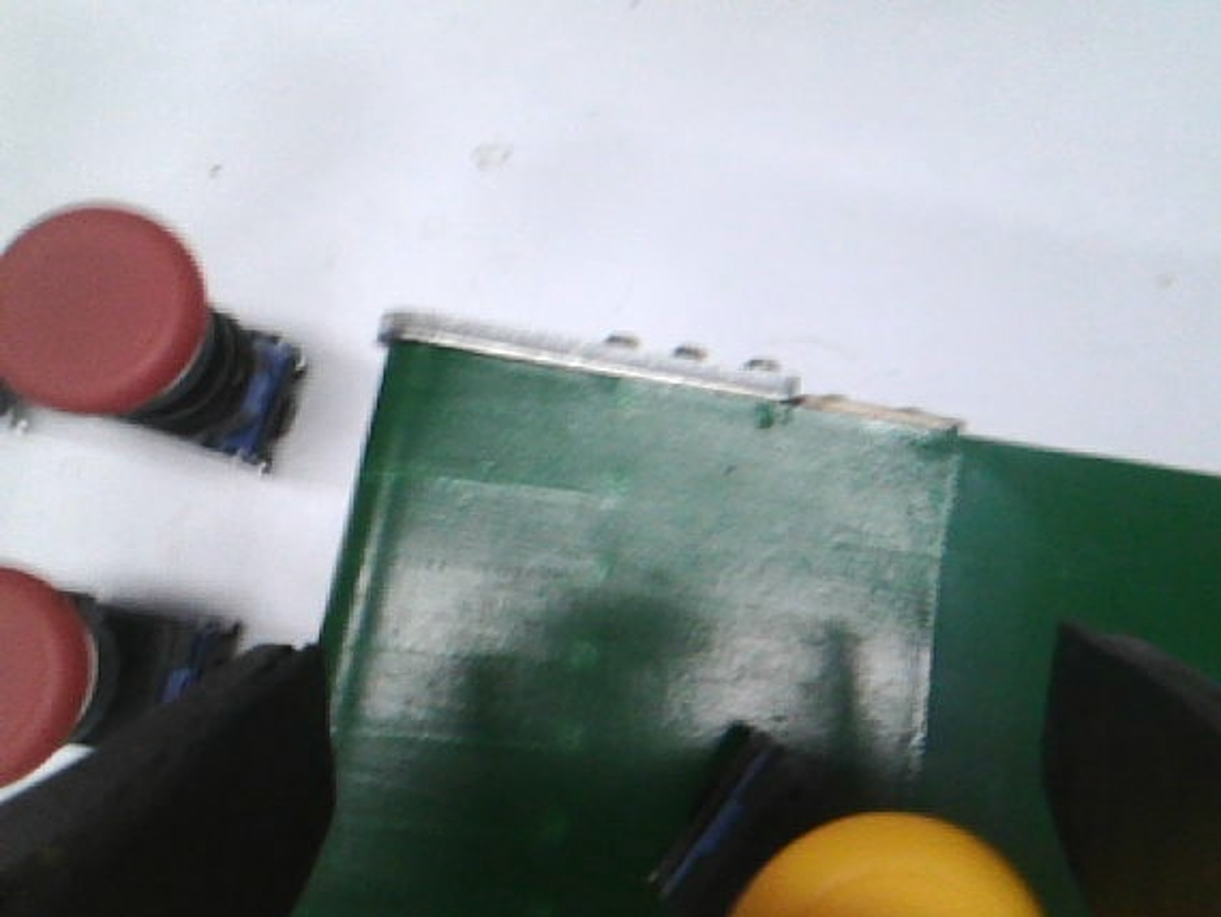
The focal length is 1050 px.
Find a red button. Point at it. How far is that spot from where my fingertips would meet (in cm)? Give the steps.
Where the fingertips would meet: pixel (683, 770), depth ≈ 11.6 cm
Red button: pixel (101, 290), depth ≈ 18.9 cm
Ahead = object depth - fingertip depth = 18.9 - 11.6 = 7.3 cm
Right of the fingertips ≈ -10.4 cm
Down from the fingertips ≈ -6.5 cm
Distance = √(ahead² + right² + down²) = √(7.3² + (-10.4)² + (-6.5)²) = 14.3 cm
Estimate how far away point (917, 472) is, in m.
0.199
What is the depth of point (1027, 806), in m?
0.192
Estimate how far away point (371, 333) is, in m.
0.267
